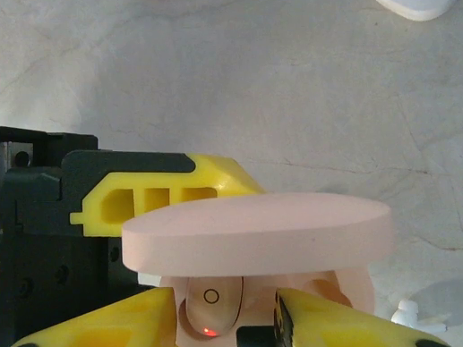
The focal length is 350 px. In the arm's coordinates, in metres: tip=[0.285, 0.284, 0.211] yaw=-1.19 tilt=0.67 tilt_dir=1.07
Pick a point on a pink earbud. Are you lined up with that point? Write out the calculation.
Pink earbud: pixel (210, 305)
Where the gripper would land, going straight down: (224, 306)
Gap right in the picture ≈ -0.003 m
Gap up in the picture ≈ 0.000 m
Picture right, in the arm's axes = (cos(yaw), sin(yaw)) = (cos(-1.19), sin(-1.19)) = (0.372, -0.928)
Picture up, in the arm's axes = (-sin(yaw), cos(yaw)) = (0.928, 0.372)
Move = gap right · picture right + gap up · picture up = -0.003 · (0.372, -0.928) + 0.000 · (0.928, 0.372) = (-0.001, 0.003) m
Target = tip + move = (0.285, 0.284) + (-0.001, 0.003) = (0.284, 0.287) m
Distance to move = √((-0.001)² + 0.003²) = 0.003 m
Lined up (within 0.02 m)? 0.003 < 0.02, so yes
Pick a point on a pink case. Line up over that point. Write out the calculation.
Pink case: pixel (259, 236)
Where the gripper would land, going straight down: (224, 306)
Gap right in the picture ≈ 0.021 m
Gap up in the picture ≈ 0.023 m
Picture right, in the arm's axes = (cos(yaw), sin(yaw)) = (cos(-1.19), sin(-1.19)) = (0.372, -0.928)
Picture up, in the arm's axes = (-sin(yaw), cos(yaw)) = (0.928, 0.372)
Move = gap right · picture right + gap up · picture up = 0.021 · (0.372, -0.928) + 0.023 · (0.928, 0.372) = (0.029, -0.011) m
Target = tip + move = (0.285, 0.284) + (0.029, -0.011) = (0.314, 0.273) m
Distance to move = √(0.029² + (-0.011)²) = 0.031 m
Lined up already (within 0.02 m)? 0.031 ≥ 0.02, so no
